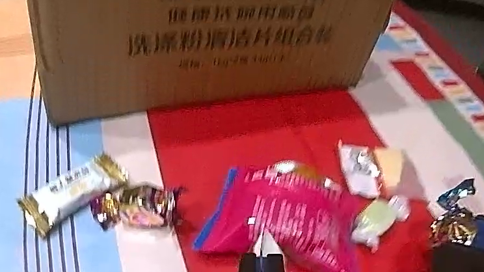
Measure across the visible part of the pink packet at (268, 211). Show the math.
Actual size ≈ 6.9 cm
Edge pixels: (218, 201), (353, 230)
Apparent size = √((353 - 218)² + (230 - 201)²) = 138 px
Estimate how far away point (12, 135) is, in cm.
21.5
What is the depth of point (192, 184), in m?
0.219
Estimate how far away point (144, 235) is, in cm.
19.2
